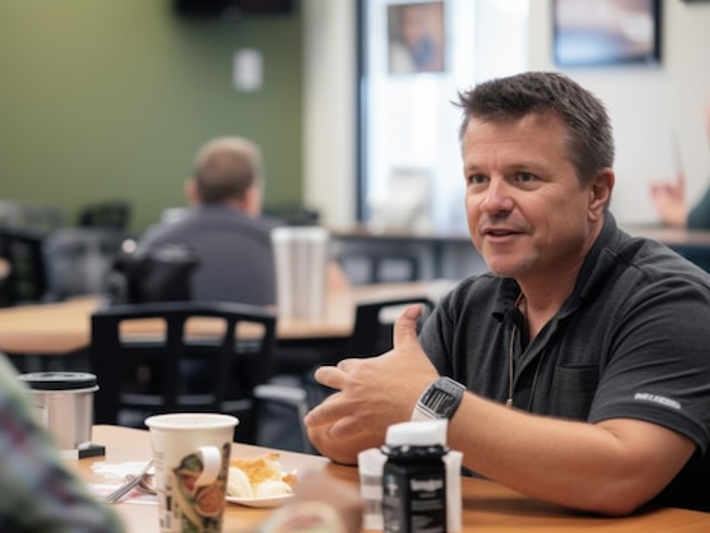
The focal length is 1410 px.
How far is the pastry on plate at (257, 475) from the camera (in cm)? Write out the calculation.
Endpoints: (227, 476), (296, 476)
Physical size ≈ 10.0 cm
Size in the image = 296 - 227 = 69 px
Distance from the camera = focal length * physical size / size in the image = 1410 * 10.0 / 69 = 204.3 cm
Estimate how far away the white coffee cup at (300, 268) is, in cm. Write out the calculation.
Endpoints: (299, 226), (299, 320)
Physical size ≈ 31.8 cm
Size in the image = 320 - 226 = 94 px
Distance from the camera = focal length * physical size / size in the image = 1410 * 31.8 / 94 = 477.0 cm
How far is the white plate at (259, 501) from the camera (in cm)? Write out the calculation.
Endpoints: (225, 499), (292, 497)
Physical size ≈ 9.5 cm
Size in the image = sqrt((292 - 225)^2 + (499 - 497)^2) = 67 px
Distance from the camera = focal length * physical size / size in the image = 1410 * 9.5 / 67 = 199.9 cm
